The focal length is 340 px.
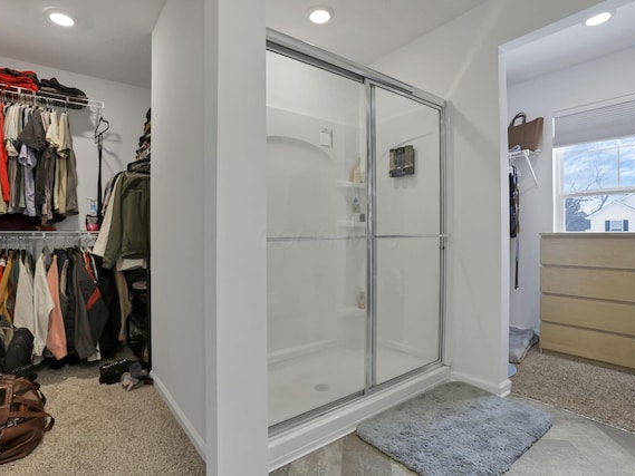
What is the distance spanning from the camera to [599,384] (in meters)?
2.23

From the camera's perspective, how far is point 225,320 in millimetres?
1196

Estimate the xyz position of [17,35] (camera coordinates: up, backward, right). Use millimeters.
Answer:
(1405, -2412, -2074)

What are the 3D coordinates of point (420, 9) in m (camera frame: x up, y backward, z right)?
(1.52, -2.23, 0.68)

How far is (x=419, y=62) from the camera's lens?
100 inches

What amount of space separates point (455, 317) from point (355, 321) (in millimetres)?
750

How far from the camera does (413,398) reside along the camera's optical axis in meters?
2.05

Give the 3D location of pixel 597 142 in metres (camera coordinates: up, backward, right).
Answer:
(0.87, -2.98, 2.53)

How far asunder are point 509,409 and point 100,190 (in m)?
3.49

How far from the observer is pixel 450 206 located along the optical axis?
237 cm

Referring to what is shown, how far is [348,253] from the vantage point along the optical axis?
2.15m

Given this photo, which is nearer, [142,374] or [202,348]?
[202,348]

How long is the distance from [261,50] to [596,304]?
2.99 metres

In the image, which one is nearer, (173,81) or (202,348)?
(202,348)

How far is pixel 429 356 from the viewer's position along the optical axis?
7.73 ft

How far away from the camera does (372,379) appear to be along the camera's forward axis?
2.01 metres

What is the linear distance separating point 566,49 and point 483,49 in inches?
48.8

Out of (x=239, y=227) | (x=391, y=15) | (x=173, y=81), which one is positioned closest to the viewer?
(x=239, y=227)

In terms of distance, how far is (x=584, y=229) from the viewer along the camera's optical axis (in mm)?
3083

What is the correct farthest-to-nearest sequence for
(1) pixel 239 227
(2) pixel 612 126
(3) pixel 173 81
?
1. (2) pixel 612 126
2. (3) pixel 173 81
3. (1) pixel 239 227

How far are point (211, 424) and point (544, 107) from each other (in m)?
3.81

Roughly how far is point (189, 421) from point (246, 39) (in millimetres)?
1749

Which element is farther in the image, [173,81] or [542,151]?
[542,151]
